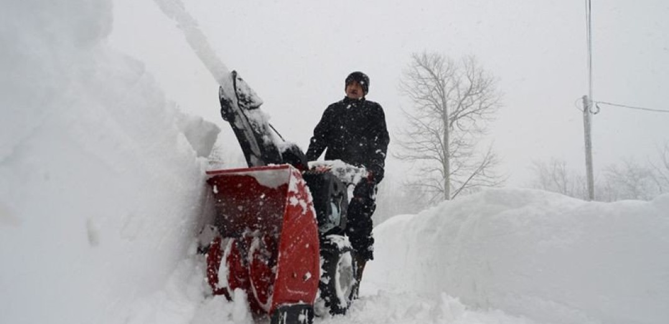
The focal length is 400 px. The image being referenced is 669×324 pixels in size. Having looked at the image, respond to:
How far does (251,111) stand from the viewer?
8.86 feet

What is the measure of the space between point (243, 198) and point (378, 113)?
1.92 metres

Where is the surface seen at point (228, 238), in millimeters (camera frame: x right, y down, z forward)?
(-645, 468, 2453)

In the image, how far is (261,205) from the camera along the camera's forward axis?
247cm

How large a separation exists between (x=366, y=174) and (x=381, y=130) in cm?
84

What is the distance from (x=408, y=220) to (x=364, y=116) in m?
5.12

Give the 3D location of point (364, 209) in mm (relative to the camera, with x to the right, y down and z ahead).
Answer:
(274, 432, 3699)

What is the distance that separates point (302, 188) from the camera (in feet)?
7.65

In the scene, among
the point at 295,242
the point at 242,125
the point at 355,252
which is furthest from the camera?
the point at 355,252

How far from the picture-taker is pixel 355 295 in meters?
3.22

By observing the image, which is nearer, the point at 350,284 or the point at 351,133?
the point at 350,284

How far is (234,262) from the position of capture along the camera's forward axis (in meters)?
2.28

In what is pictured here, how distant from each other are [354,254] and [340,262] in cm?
27

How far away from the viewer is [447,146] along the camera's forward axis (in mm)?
20844

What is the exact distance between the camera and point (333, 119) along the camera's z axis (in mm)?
4051

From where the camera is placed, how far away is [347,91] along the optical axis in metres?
4.14

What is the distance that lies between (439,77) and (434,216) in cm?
1754

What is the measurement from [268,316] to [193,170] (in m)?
1.00

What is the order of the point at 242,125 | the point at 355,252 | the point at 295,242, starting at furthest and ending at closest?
the point at 355,252 → the point at 242,125 → the point at 295,242

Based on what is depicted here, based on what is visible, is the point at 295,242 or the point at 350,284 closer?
the point at 295,242

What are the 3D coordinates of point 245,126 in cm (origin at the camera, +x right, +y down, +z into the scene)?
(-59, -24, 267)

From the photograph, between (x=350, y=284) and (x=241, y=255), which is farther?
(x=350, y=284)

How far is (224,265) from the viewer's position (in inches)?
89.6
